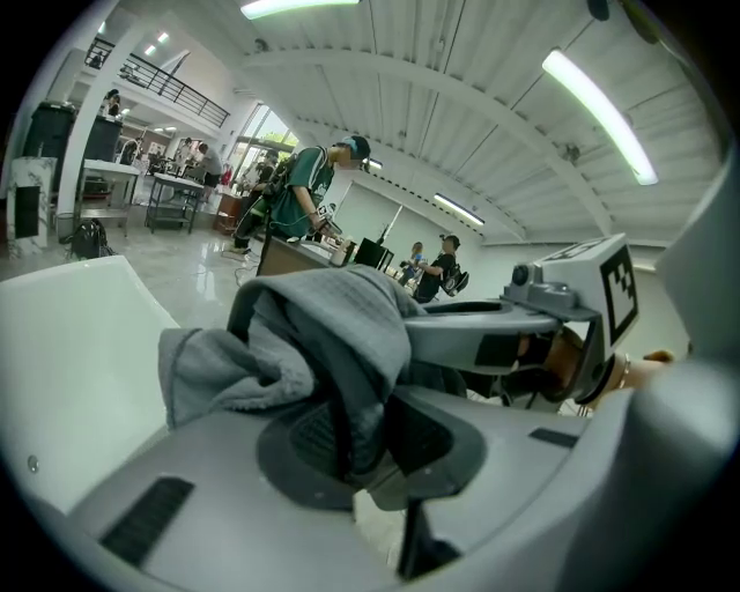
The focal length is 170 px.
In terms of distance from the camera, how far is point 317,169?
3.203 feet

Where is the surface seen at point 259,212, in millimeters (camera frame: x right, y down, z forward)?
(-809, -625, 1105)

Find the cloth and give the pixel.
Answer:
[313, 337]

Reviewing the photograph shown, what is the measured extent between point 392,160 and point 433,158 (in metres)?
0.746

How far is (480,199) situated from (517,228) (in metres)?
0.976

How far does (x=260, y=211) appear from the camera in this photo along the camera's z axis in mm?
1104

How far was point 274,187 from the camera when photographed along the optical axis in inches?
39.79

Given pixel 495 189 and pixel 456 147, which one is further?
pixel 495 189

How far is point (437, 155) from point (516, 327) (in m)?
3.358

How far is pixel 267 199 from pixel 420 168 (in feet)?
9.445

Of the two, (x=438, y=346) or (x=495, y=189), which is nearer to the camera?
(x=438, y=346)

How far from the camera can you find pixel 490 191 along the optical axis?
239.1cm

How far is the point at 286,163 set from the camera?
97.1cm

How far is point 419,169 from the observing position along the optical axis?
107.42 inches

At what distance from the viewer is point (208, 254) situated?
174.2 centimetres

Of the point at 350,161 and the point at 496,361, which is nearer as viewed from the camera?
the point at 496,361

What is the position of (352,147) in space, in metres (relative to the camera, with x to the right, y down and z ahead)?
(-0.110, -1.023, 0.983)

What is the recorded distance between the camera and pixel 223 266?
5.647ft
